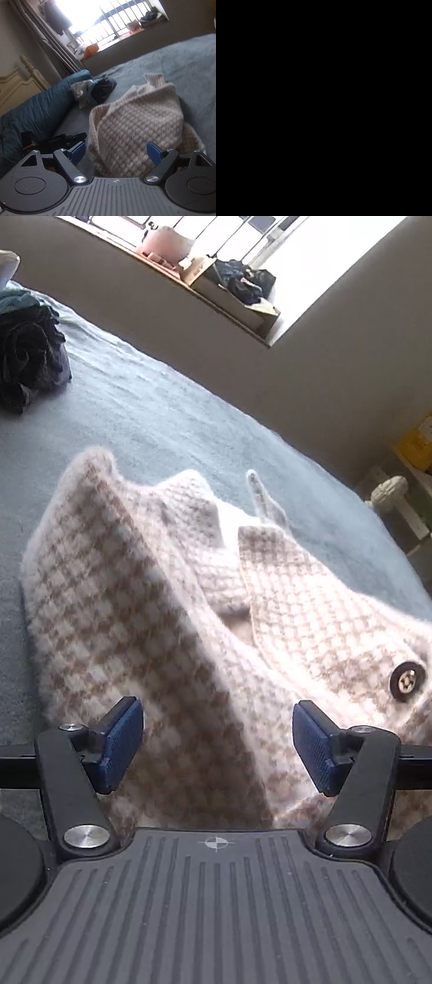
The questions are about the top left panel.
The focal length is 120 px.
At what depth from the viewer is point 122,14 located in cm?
171.7

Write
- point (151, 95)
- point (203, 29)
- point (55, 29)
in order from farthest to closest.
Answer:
point (55, 29) > point (203, 29) > point (151, 95)

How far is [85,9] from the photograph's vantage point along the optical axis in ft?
5.709

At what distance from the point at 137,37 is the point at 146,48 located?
184mm

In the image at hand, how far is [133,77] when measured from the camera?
0.745 metres

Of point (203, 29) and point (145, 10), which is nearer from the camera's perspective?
point (203, 29)

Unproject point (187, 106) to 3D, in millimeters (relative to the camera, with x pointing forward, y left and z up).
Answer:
(360, -266, 9)

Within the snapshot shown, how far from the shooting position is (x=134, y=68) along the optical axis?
842 mm

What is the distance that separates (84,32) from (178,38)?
1691 mm

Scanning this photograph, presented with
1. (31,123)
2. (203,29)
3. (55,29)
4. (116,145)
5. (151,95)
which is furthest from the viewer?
(55,29)

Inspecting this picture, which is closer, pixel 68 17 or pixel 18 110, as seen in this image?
pixel 18 110

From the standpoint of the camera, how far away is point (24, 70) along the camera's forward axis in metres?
1.285

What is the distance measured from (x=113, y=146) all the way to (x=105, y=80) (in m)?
0.608

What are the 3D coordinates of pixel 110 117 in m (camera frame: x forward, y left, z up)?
(0.288, -0.006, -0.021)

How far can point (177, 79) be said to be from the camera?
0.486 m

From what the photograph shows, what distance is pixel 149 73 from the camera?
2.197 feet

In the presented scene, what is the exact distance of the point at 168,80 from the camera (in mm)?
516

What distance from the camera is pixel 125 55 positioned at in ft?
5.191

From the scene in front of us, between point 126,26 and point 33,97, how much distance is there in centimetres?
169.2

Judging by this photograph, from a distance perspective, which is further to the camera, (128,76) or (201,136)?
(128,76)

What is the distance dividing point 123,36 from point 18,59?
5.036 ft

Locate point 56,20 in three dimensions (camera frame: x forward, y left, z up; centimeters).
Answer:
(149.1, 83.6, 139.5)

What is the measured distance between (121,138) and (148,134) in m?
0.055
